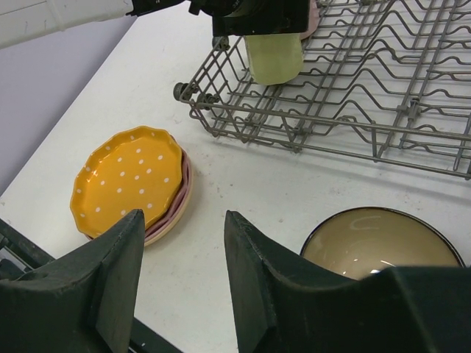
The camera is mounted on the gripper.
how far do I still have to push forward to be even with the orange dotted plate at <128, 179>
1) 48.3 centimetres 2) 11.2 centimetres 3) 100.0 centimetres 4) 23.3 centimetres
4) 23.3 centimetres
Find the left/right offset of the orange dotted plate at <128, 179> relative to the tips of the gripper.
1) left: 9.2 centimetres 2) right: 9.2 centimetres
1) left: 9.2 centimetres
